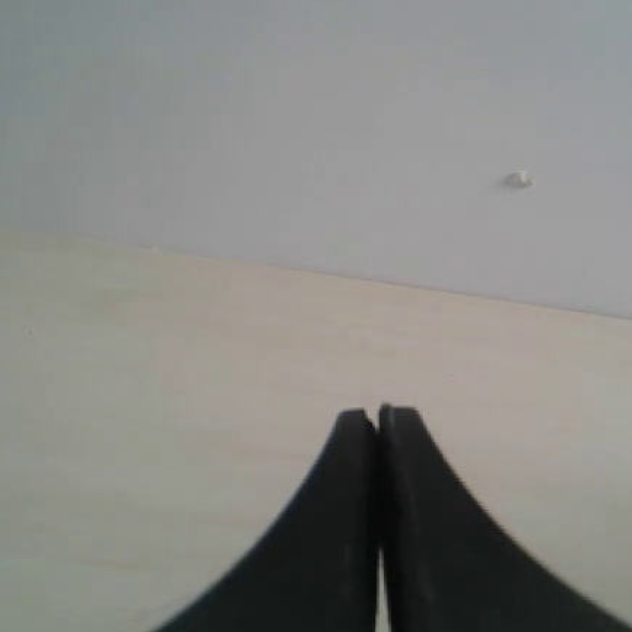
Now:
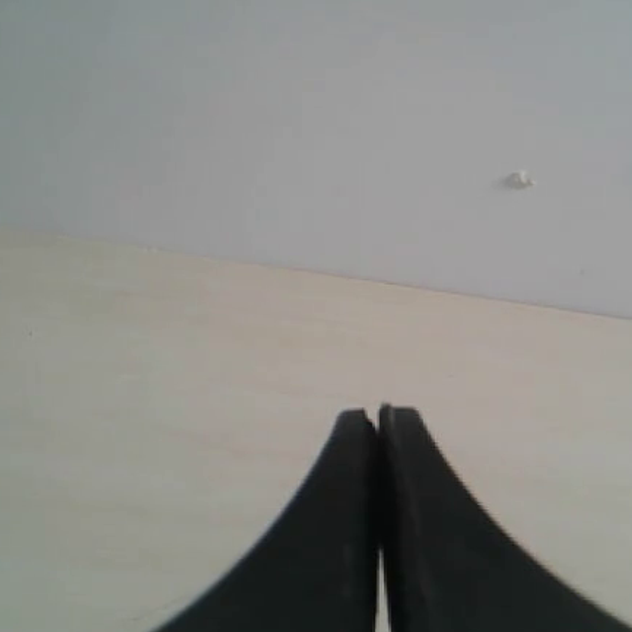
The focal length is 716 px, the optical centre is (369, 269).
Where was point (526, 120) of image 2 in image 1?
[527, 120]
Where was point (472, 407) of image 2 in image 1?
[473, 408]
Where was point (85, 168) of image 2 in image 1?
[86, 168]
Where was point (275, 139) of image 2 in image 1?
[276, 139]
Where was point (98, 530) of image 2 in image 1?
[99, 530]
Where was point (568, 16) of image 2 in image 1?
[569, 16]
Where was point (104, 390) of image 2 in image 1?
[105, 390]
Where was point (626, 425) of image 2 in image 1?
[627, 425]
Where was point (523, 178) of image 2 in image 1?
[523, 178]
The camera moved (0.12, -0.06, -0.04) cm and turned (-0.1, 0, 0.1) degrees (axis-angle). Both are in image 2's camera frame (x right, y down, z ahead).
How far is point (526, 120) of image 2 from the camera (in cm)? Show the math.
Same point in image 1: (527, 120)
Lens distortion: small
Corrected for the turn = (527, 120) rotated by (0.1, 0, -0.1) degrees = (527, 118)
Parallax in y = 118 - 120 = -2 px, too small to triangulate
Depth by eye ~ 62.5 cm
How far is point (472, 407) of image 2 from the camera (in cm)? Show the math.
Same point in image 1: (473, 408)
Lens distortion: small
Corrected for the turn = (473, 408) rotated by (0.1, 0, -0.1) degrees = (473, 407)
Parallax in x = 473 - 472 = 1 px, too small to triangulate
Depth by eye ~ 54.1 cm
